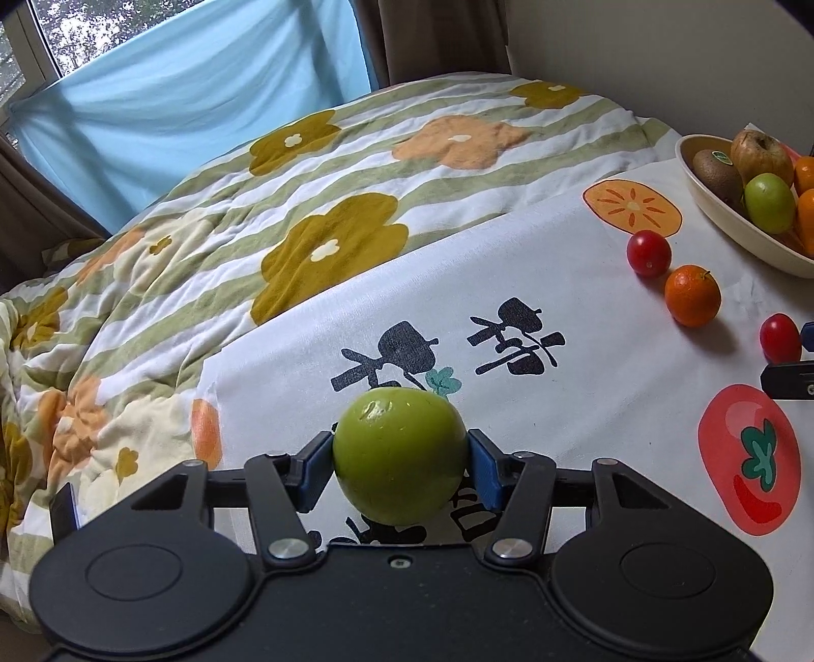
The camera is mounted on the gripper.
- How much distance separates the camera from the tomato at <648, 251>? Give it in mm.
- Its depth is about 189 millimetres.
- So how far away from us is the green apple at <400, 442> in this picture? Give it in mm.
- The green apple at <400, 442> sits about 123 millimetres away.
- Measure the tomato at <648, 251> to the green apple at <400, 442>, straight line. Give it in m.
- 0.189 metres
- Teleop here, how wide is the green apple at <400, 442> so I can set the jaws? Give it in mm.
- roughly 48 millimetres
